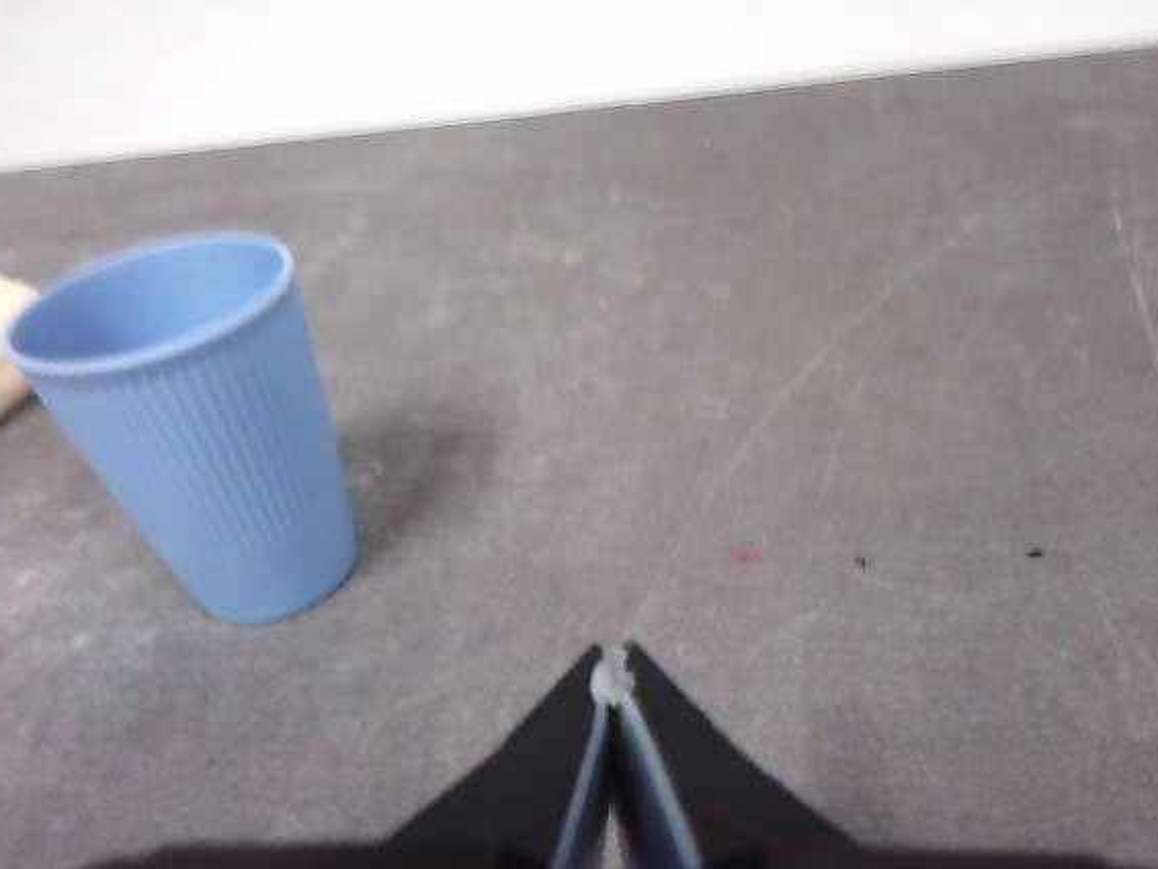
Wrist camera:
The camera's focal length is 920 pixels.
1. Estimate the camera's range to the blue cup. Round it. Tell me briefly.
About 0.24 meters.
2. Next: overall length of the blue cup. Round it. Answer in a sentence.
I'd guess 0.12 meters.
